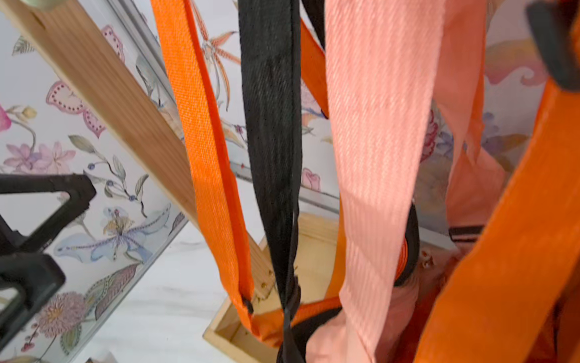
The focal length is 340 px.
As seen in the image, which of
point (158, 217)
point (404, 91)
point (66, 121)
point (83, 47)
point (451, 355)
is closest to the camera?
point (404, 91)

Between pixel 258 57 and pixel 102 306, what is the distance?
742 mm

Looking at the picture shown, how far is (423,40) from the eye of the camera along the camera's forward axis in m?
0.109

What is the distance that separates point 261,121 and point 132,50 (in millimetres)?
589

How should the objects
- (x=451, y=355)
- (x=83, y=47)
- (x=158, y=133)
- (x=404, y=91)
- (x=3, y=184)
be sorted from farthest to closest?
(x=158, y=133) > (x=83, y=47) > (x=3, y=184) > (x=451, y=355) > (x=404, y=91)

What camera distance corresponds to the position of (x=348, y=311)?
207 mm

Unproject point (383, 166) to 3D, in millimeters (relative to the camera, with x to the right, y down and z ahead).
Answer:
(36, -5, 134)

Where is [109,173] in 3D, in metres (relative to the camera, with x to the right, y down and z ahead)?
(-0.354, -0.013, 0.652)

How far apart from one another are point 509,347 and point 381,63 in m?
0.110

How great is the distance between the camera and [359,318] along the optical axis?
194 mm

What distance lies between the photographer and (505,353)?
129mm

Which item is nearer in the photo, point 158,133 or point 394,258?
point 394,258

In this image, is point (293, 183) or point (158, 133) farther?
point (158, 133)

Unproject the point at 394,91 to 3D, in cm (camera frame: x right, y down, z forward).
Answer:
(3.6, -2.8, 11.8)

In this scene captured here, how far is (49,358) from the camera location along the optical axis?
63.8cm

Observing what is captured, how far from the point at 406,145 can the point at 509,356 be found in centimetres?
8.7

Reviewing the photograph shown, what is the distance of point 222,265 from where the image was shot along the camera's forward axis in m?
0.247

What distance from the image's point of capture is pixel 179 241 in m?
0.693

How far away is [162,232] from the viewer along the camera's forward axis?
76.1 centimetres

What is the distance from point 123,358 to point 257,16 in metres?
0.609

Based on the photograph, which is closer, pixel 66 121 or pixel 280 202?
pixel 280 202

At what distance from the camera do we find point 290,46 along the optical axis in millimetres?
139

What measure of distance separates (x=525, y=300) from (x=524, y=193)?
42mm
